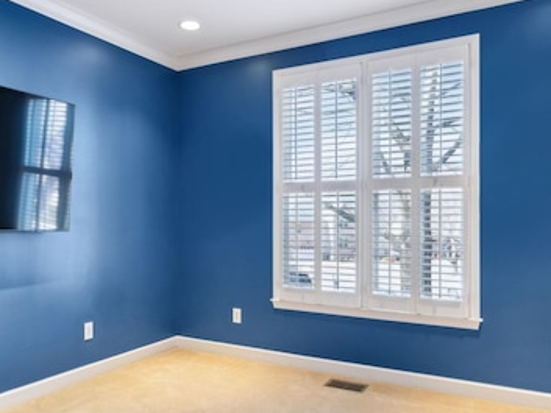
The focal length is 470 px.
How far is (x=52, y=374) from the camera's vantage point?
3088mm

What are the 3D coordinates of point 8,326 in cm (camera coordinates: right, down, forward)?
(-169, 76, 281)

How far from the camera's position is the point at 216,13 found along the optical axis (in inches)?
135

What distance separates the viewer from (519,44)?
318 cm

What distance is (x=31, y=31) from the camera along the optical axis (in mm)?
3028

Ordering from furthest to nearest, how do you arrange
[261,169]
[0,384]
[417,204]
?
[261,169] → [417,204] → [0,384]

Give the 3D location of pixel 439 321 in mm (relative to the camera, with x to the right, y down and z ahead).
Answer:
(1098, 787, 3290)

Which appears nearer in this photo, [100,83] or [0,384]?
[0,384]

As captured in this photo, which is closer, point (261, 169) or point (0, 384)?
point (0, 384)

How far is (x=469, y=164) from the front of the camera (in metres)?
3.25

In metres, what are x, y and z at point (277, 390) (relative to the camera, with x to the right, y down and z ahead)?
(0.00, 1.28, 3.24)

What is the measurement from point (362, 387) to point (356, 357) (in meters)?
0.26

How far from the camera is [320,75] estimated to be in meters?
3.77

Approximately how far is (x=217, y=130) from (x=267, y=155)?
57cm

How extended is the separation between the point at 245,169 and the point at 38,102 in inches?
69.1

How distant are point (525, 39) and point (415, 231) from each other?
4.51 feet

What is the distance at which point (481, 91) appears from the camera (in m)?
3.25

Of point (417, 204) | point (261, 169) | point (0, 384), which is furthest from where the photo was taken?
point (261, 169)

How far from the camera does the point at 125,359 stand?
12.1 ft

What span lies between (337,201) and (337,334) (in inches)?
40.1

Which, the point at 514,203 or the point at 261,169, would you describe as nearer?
the point at 514,203

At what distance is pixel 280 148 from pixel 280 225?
630 millimetres

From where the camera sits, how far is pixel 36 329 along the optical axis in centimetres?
299
